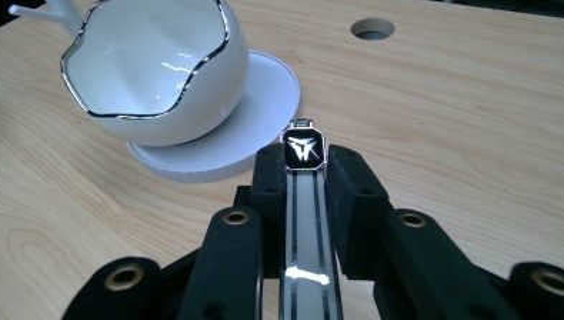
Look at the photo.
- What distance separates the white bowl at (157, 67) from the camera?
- 28.4 centimetres.
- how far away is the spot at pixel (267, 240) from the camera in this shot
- 8.0 centimetres.
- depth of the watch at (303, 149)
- 12.4 centimetres.
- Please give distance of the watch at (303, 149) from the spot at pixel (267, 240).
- 5.2 centimetres.
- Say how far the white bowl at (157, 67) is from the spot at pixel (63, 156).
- 12.4 centimetres.
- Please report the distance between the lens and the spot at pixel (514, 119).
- 25.6 centimetres.
